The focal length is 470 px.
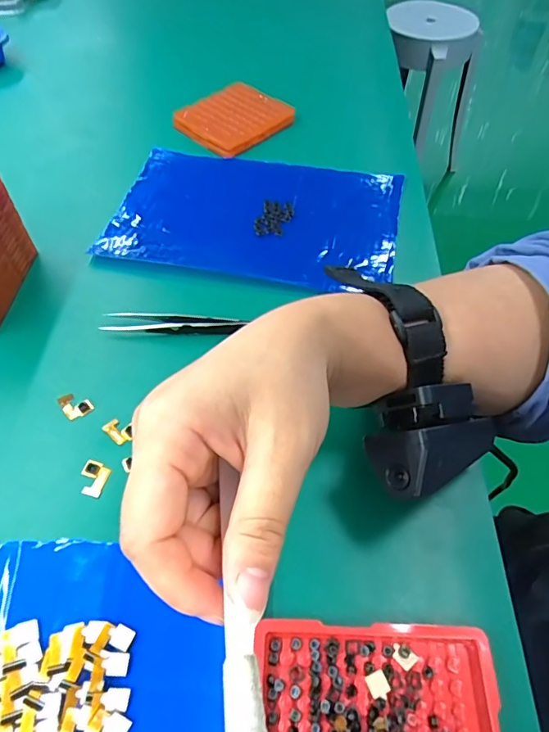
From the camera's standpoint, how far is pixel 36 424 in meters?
0.273

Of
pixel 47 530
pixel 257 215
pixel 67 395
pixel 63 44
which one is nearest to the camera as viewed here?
pixel 47 530

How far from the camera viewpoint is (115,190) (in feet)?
1.356

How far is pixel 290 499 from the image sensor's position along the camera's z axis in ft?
0.505

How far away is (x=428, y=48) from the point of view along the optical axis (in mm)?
1195

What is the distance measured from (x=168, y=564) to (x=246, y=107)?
1.423 ft

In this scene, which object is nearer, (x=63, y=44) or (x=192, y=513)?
(x=192, y=513)

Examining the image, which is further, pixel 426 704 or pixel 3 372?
pixel 3 372

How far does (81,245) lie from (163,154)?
0.399 feet

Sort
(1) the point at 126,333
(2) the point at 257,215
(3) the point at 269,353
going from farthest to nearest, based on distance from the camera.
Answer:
(2) the point at 257,215 > (1) the point at 126,333 > (3) the point at 269,353

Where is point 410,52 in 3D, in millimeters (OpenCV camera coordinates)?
(346, -801, 1213)

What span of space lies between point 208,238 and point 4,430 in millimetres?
192

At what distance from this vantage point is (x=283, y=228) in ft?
1.225

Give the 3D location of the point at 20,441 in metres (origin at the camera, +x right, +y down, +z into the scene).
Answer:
(-0.143, 0.043, 0.267)

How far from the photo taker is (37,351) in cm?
30.6

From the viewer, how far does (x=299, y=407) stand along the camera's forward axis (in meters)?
0.165

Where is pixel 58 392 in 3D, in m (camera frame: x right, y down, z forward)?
(-0.130, 0.016, 0.286)

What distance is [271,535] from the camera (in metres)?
0.150

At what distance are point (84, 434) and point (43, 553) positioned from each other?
65mm

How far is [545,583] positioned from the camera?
0.329 metres

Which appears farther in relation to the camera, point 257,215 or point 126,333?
point 257,215

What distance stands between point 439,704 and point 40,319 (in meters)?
0.312

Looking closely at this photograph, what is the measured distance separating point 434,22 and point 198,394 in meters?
1.411
